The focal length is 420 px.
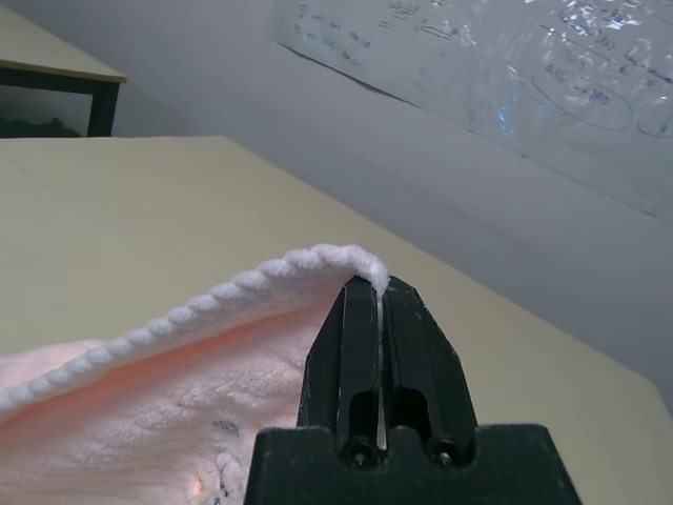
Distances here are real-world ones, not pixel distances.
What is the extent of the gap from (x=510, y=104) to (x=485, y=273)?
1.594 feet

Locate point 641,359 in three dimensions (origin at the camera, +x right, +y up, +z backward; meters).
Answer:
(0.862, -0.288, -1.121)

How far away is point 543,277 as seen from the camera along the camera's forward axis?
1.18 metres

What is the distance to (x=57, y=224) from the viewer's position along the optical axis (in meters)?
0.52

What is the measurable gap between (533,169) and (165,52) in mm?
1444

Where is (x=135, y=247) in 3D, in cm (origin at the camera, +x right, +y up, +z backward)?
(-25.4, 0.9, -54.4)

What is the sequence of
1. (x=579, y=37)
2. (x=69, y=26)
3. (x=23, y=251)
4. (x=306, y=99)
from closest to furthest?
(x=23, y=251) < (x=579, y=37) < (x=306, y=99) < (x=69, y=26)

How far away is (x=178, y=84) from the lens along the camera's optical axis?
1657 mm

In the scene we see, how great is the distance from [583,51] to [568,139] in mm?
216

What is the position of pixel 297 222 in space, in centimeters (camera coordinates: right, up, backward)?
(-6.2, 6.3, -82.4)

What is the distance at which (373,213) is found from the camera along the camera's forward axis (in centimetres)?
137.5

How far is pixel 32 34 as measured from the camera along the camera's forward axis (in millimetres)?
1268

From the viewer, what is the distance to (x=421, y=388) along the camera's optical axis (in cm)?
7.9

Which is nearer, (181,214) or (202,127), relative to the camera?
(181,214)

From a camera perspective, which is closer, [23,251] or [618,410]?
[23,251]

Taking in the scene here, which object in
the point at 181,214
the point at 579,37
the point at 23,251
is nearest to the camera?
the point at 23,251

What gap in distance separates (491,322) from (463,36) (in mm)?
823

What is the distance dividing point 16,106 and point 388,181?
2.15 meters

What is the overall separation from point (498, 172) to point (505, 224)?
15.3 centimetres

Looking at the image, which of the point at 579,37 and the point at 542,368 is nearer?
the point at 542,368

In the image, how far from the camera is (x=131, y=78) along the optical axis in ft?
5.80

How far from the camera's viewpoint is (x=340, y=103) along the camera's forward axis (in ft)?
4.43

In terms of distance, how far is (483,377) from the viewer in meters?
0.61
